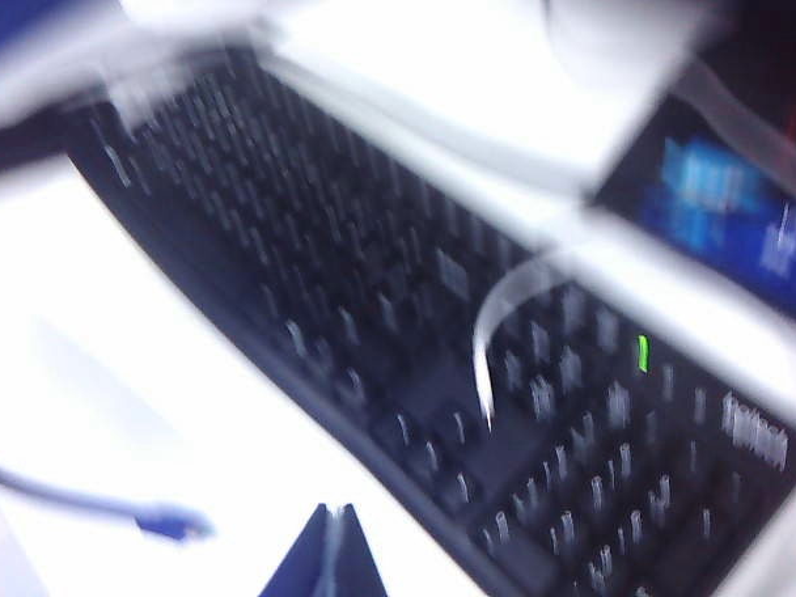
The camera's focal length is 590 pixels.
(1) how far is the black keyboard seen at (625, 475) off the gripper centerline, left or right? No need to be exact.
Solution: 11 cm to the right
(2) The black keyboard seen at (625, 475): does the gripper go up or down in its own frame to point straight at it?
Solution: Down
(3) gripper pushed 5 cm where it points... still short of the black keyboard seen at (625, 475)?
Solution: Yes
